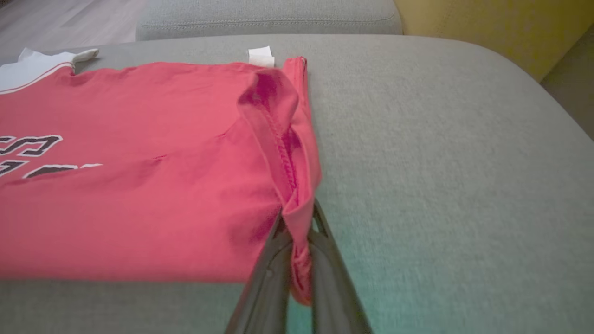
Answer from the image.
* **nearer item, the surface at <118, 110> vs the surface at <271, 52>:** the surface at <118, 110>
* **estimated 3D distance, the surface at <398, 165> to the surface at <260, 197>:** 11.2 cm
* **the surface at <439, 174> or the surface at <371, 279> nearer camera:** the surface at <371, 279>
